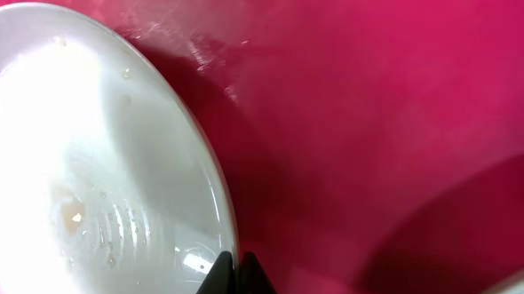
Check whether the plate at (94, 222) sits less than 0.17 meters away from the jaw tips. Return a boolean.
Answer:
true
